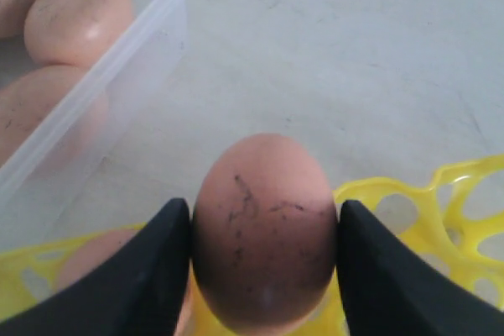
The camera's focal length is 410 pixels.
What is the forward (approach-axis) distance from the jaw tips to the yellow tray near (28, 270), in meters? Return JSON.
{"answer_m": 0.036}

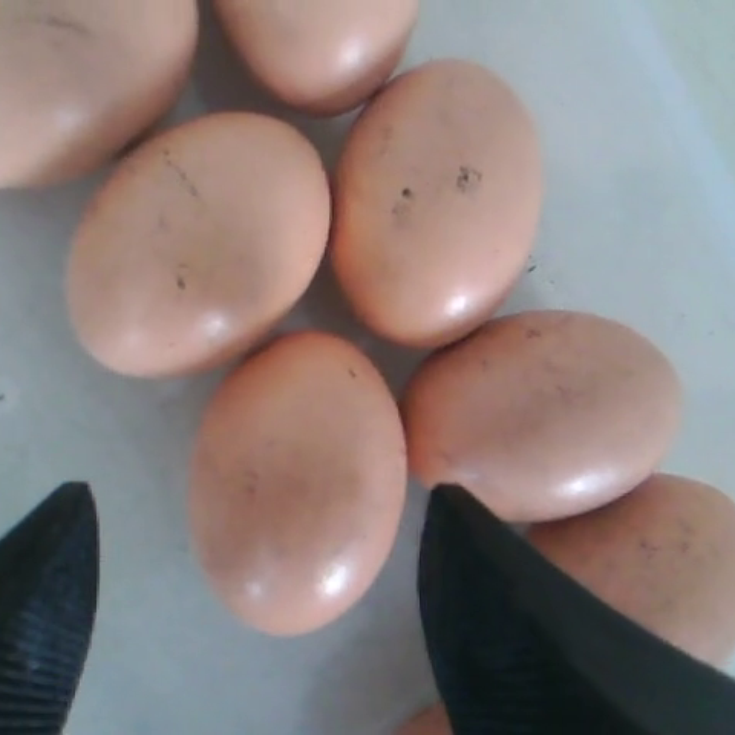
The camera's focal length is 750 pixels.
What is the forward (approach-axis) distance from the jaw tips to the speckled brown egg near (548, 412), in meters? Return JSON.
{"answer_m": 0.021}

